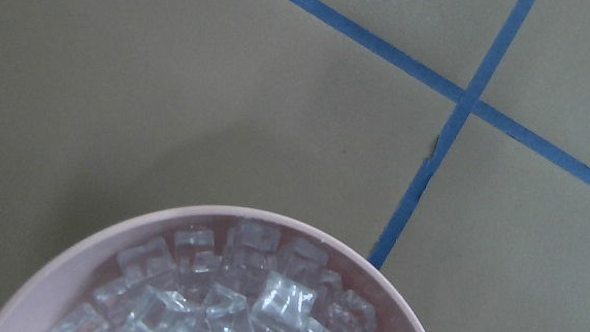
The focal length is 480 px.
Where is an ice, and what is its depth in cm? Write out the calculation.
Position in the image: (146, 263)
Opposite edges: (125, 278), (172, 260)
Size in the image = √((172 − 125)² + (278 − 260)²) = 50 px
Real size ≈ 2.4 cm
Depth = focal length × real size ÷ size in the image = 480 × 2.4 ÷ 50 = 23.0 cm
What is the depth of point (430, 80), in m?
0.305
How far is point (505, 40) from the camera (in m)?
0.310
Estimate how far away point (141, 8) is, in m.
0.294
